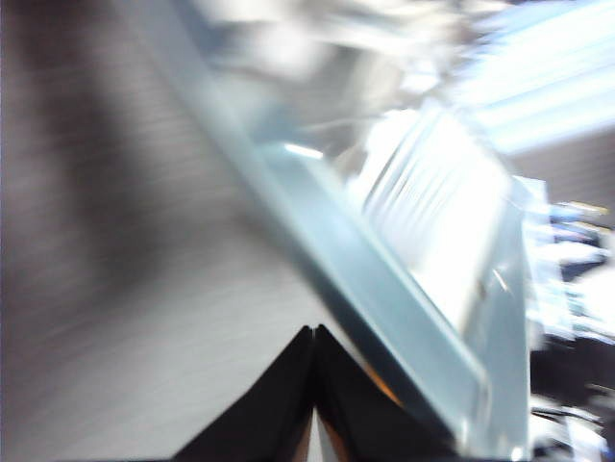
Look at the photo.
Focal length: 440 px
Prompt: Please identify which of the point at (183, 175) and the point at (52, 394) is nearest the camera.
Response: the point at (52, 394)

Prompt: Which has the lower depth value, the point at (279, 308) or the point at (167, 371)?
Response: the point at (167, 371)

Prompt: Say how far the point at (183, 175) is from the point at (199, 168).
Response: 1.1 centimeters

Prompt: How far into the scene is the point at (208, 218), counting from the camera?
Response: 19.2 centimeters

